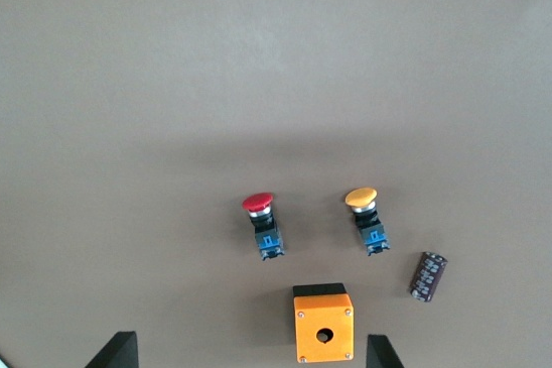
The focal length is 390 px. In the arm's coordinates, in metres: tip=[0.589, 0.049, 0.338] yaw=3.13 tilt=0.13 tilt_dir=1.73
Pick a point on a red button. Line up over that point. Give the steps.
Red button: at (260, 201)
Where the gripper would land: (264, 184)
Gap right in the image ≈ -0.005 m
Gap up in the image ≈ -0.016 m
Image right, in the arm's axes = (cos(yaw), sin(yaw)) = (cos(3.13), sin(3.13)) = (-1.000, 0.012)
Image up, in the arm's axes = (-sin(yaw), cos(yaw)) = (-0.012, -1.000)
Move = gap right × image right + gap up × image up = -0.005 × (-1.000, 0.012) + (-0.016) × (-0.012, -1.000) = (0.005, 0.016) m
Target = tip + move = (0.589, 0.049) + (0.005, 0.016) = (0.594, 0.065) m
Distance to move = √(0.005² + 0.016²) = 0.017 m
Already lined up (within 0.02 m)? 0.017 < 0.02, so yes
